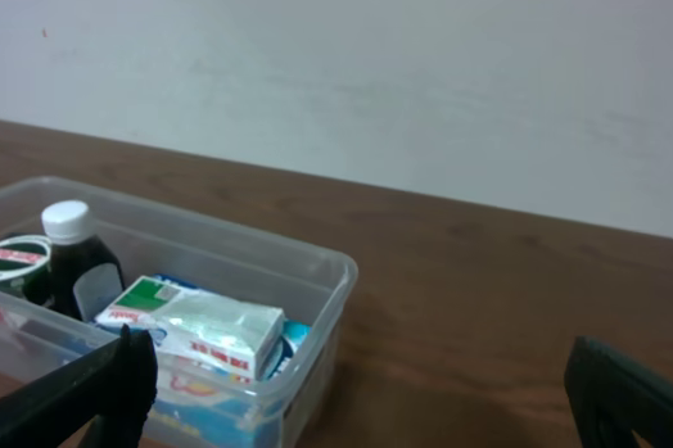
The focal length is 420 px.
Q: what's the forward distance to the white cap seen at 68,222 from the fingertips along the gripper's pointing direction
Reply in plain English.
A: The gripper's remaining advance to be level with the white cap seen at 68,222 is 19 cm.
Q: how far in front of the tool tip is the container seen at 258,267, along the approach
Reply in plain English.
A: For the fingertips to be even with the container seen at 258,267, the arm must advance 22 cm.
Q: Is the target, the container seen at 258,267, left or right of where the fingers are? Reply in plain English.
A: In this image, the container seen at 258,267 sits on the gripper's left.
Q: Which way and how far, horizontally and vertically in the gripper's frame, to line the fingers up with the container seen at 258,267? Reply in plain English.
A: The sideways and vertical offset from the gripper's axis to the container seen at 258,267 is 8 cm to the left and 11 cm down.
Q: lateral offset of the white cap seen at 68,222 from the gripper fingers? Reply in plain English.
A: To line the gripper up with the white cap seen at 68,222, it needs to move 20 cm to the left.
